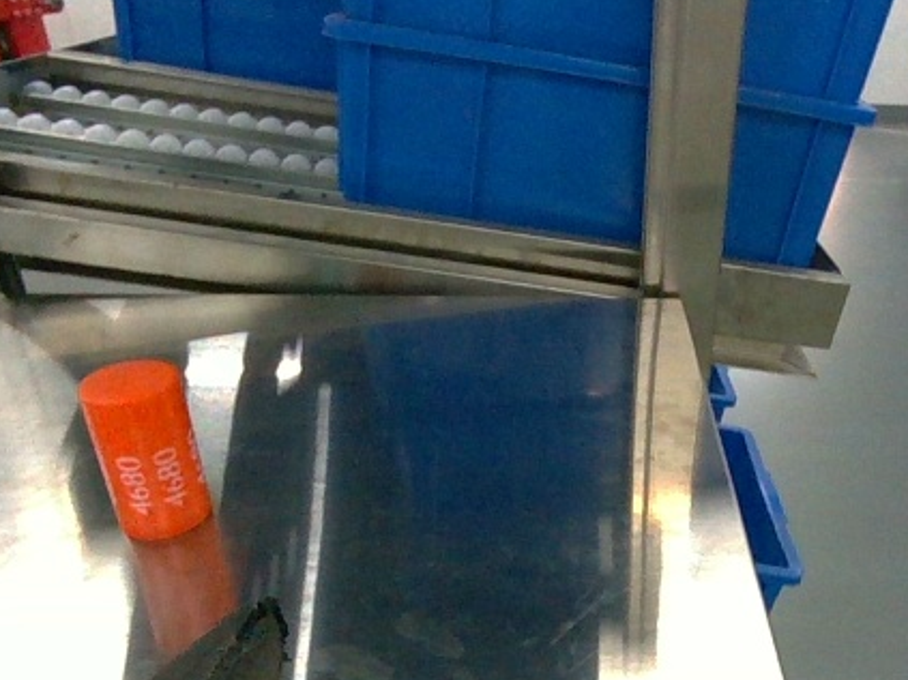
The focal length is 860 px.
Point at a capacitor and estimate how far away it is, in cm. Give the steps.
Location: (149, 447)
Opposite edges: (125, 360), (165, 538)
Size in the image = sqrt((165 - 125)^2 + (538 - 360)^2) = 182 px
Real size ≈ 9.3 cm
Distance from the camera = focal length * real size / size in the image = 860 * 9.3 / 182 = 43.9 cm
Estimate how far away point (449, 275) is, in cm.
75.0
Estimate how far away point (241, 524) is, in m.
0.458
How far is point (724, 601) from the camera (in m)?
0.407
